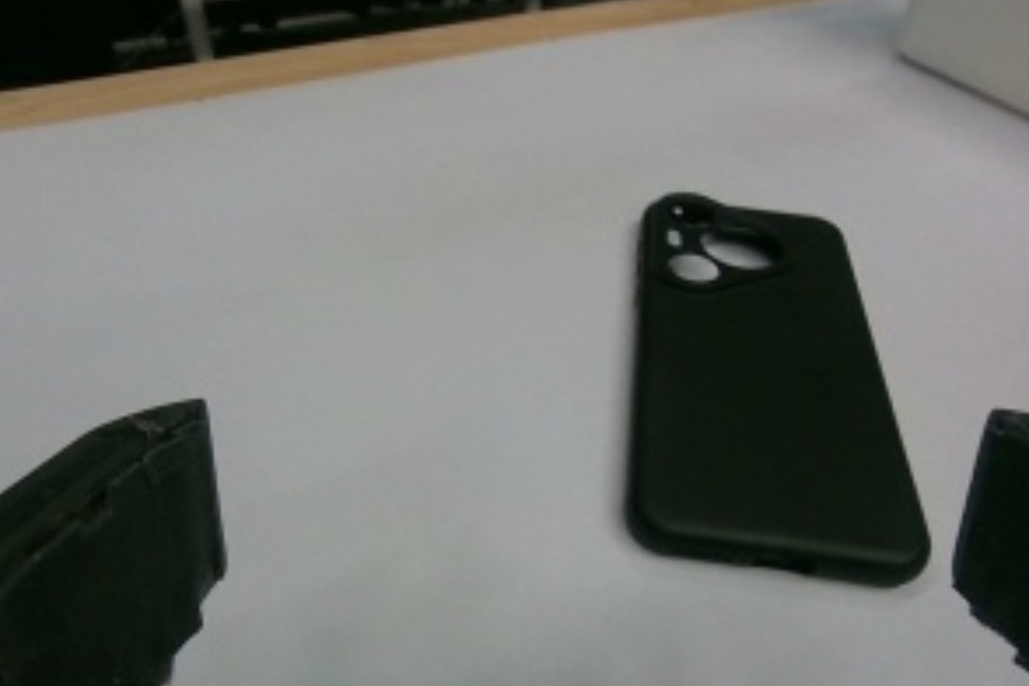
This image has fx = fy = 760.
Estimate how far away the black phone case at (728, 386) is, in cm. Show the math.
Real span ≈ 7.5 cm
Edges: (634, 382), (886, 395)
Apparent span = √((886 − 634)² + (395 − 382)²) = 252 px
Distance = focal length × real span ÷ apparent span = 760 × 7.5 ÷ 252 = 22.6 cm
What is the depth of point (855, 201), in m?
0.322
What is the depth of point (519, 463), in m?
0.212
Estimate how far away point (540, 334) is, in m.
0.251
